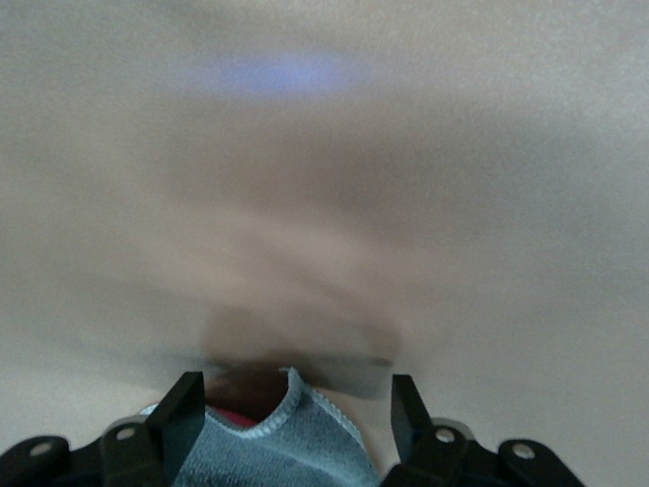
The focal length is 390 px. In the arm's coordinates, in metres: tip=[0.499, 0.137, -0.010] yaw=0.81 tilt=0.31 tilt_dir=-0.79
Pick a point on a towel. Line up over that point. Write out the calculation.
Towel: at (279, 451)
Spot straight below the gripper: (301, 388)
Offset right in the image ≈ -0.008 m
Offset up in the image ≈ -0.016 m
Image right, in the arm's axes = (cos(yaw), sin(yaw)) = (cos(0.81), sin(0.81)) = (0.689, 0.724)
Image up, in the arm's axes = (-sin(yaw), cos(yaw)) = (-0.724, 0.689)
Move = offset right * image right + offset up * image up = -0.008 * (0.689, 0.724) + (-0.016) * (-0.724, 0.689) = (0.006, -0.017) m
Goal = tip + move = (0.499, 0.137) + (0.006, -0.017) = (0.505, 0.120) m
Distance to move = sqrt(0.006^2 + (-0.017)^2) = 0.018 m
Lined up to begin with (within 0.02 m)? 0.018 < 0.02, so yes
